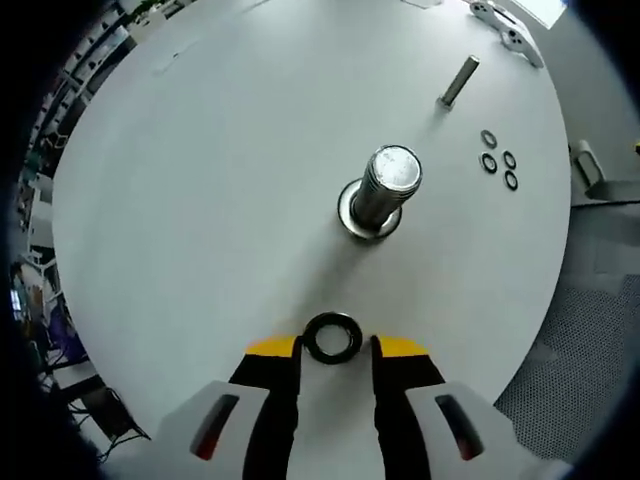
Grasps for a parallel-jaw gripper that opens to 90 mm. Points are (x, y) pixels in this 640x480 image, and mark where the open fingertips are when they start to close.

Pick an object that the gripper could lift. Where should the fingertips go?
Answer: [[350, 151], [405, 248]]

